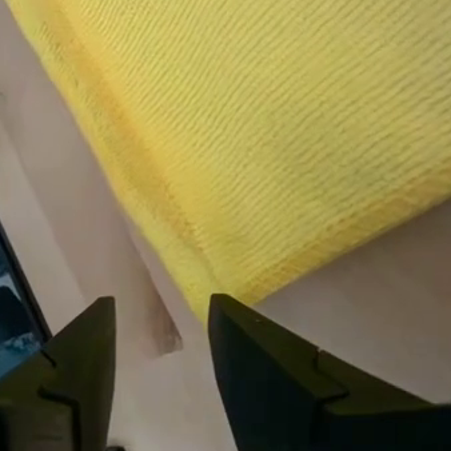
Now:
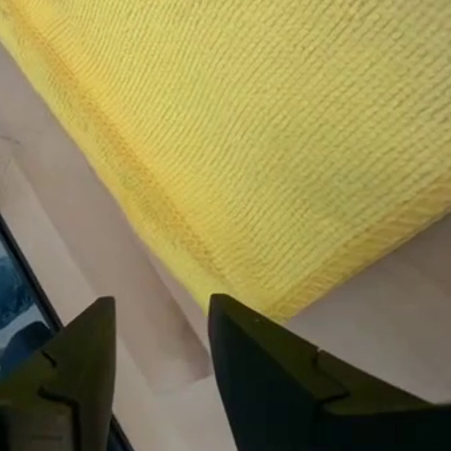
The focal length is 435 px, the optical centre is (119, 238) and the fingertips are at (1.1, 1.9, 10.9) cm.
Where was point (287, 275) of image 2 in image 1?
[265, 255]
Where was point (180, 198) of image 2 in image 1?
[167, 166]
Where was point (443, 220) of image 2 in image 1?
[429, 212]
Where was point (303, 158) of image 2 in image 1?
[298, 136]
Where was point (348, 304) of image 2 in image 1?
[323, 288]
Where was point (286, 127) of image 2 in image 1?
[285, 102]
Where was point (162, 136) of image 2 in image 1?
[156, 100]
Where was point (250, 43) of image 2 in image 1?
[258, 10]
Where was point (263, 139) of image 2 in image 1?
[260, 113]
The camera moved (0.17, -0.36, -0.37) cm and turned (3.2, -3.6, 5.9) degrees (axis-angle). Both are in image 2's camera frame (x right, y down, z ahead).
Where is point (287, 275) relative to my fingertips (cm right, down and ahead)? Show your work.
Same point in image 1: (265, 255)
Lens distortion: small
With the camera's turn undone = (265, 255) rotated by (-3.2, 3.6, -5.9) degrees = (299, 263)
Shift in x = 299 - 287 = 12 px
Pixels from centre = 299 - 119 = 180 px
Depth = (focal length * move right - pixels from centre * move ahead) / shift = (435 * 0.17 - 180 * (-0.37)) / 12 = (73.95 - (-66.6)) / 12 = 140.55 / 12 = 11.7 cm
Right of the camera = (x - centre x) * depth / focal length = (287 - 119) * 11.7 / 435 = 4.5 cm
Down from the camera = (y - centre y) * depth / focal length = (275 - 238) * 11.7 / 435 = 1.0 cm
From the fingertips = (right, down, depth) - fingertips = (4.5, 1.0, 11.7) - (1.1, 1.9, 10.9) = (3.4, -0.9, 0.8) cm
Would the fingertips close on that exact spot? maybe
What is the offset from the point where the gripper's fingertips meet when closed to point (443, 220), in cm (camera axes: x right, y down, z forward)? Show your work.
Same point in image 1: (429, 212)
Lens distortion: small
With the camera's turn undone = (429, 212) rotated by (-3.2, 3.6, -5.9) degrees = (467, 201)
Shift in x = 467 - 443 = 24 px
Pixels from centre = 467 - 119 = 348 px
Depth = (focal length * move right - pixels from centre * move ahead) / shift = (435 * 0.17 - 348 * (-0.37)) / 24 = (73.95 - (-128.76)) / 24 = 202.71 / 24 = 8.4 cm
Right of the camera = (x - centre x) * depth / focal length = (443 - 119) * 8.4 / 435 = 6.3 cm
Down from the camera = (y - centre y) * depth / focal length = (220 - 238) * 8.4 / 435 = -0.3 cm
From the fingertips = (right, down, depth) - fingertips = (6.3, -0.3, 8.4) - (1.1, 1.9, 10.9) = (5.2, -2.2, -2.5) cm
Would the fingertips close on that exact spot? no
